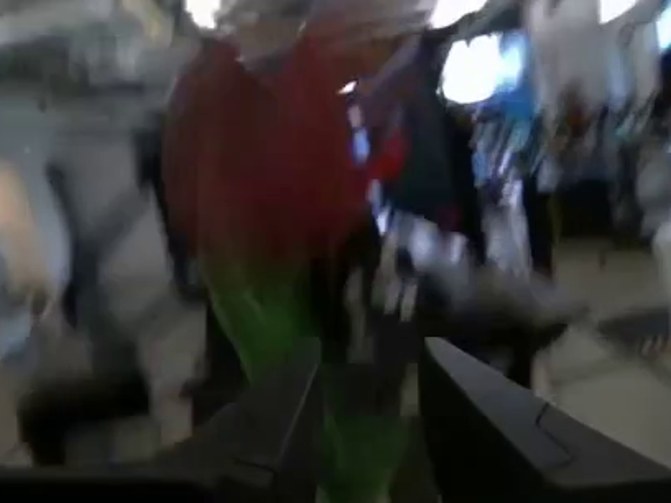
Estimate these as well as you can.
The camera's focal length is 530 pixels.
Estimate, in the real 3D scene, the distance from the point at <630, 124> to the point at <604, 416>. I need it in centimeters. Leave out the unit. 299.2
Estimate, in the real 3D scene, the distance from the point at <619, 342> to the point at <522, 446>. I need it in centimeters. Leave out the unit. 318.0
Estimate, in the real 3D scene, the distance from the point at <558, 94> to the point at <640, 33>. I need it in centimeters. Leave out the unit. 71.2
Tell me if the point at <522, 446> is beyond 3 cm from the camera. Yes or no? Yes
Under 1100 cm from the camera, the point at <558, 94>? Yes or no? Yes
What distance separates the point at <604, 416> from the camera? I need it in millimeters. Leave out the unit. 2243
